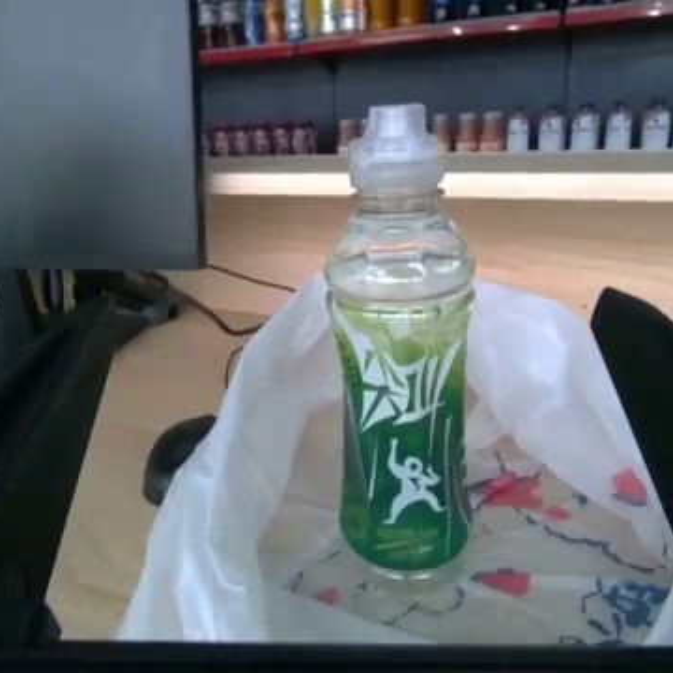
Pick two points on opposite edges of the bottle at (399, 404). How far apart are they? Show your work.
Actual size ~ 21.6 cm
Opposite edges: (399, 105), (399, 580)
Size in pixels = 580 - 105 = 475 px
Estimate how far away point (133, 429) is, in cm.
50.2
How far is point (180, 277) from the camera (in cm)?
74.2
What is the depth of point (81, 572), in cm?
35.1
